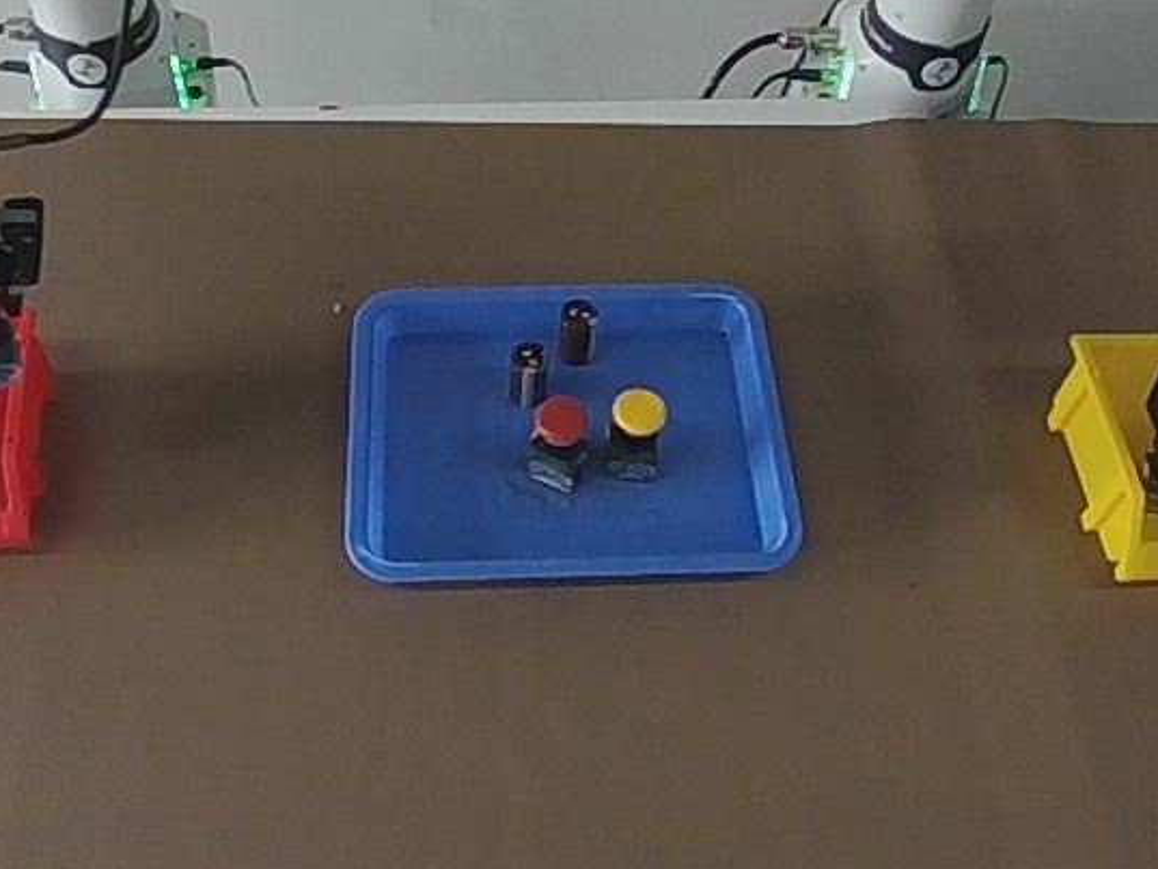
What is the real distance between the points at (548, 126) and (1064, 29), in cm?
113.2
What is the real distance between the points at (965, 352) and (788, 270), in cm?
16.2
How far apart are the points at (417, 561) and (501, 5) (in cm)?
118.8
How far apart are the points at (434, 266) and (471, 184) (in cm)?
10.4
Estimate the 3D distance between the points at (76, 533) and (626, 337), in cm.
46.0
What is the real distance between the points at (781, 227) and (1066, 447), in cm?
30.4
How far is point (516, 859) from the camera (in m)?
0.85
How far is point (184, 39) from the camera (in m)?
1.46
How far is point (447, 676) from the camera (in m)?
0.92
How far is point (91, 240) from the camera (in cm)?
115.1
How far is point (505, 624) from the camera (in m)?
0.95
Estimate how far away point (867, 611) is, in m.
0.96
